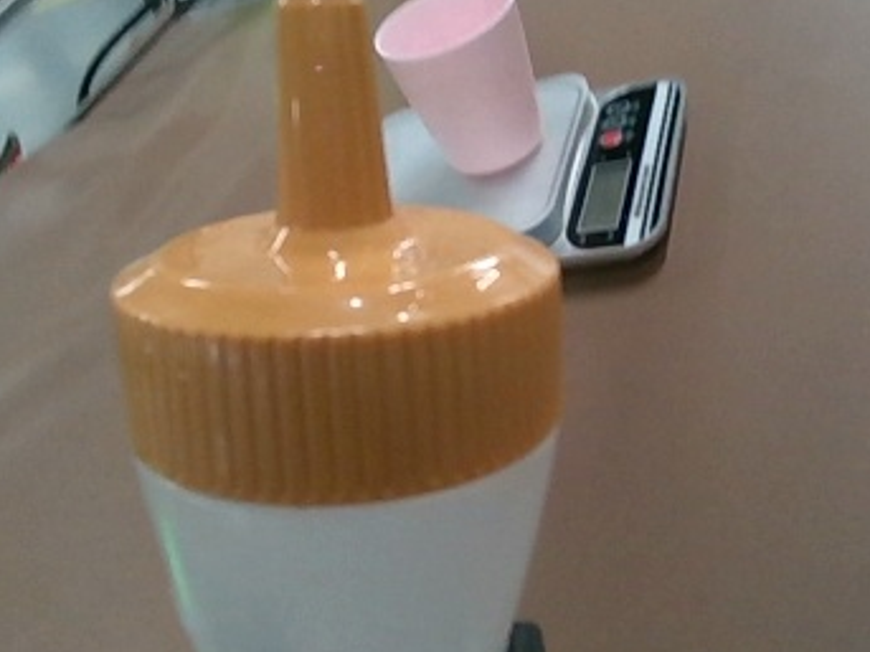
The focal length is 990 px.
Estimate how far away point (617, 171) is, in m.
0.52
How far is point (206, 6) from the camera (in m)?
1.07
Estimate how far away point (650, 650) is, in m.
0.34
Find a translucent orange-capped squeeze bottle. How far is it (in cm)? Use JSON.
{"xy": [346, 356], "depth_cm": 8.7}
